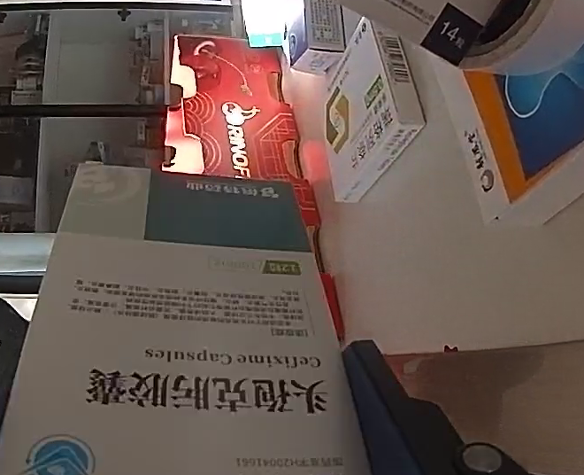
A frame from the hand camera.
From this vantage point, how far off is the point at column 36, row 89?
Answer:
178.0 centimeters
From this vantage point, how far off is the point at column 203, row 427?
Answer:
9.5 centimeters
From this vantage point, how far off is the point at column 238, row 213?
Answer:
14.6 centimeters
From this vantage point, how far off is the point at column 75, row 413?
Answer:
8.9 centimeters
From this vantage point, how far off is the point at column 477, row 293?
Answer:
21.2 centimeters
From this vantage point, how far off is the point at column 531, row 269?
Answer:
18.0 centimeters
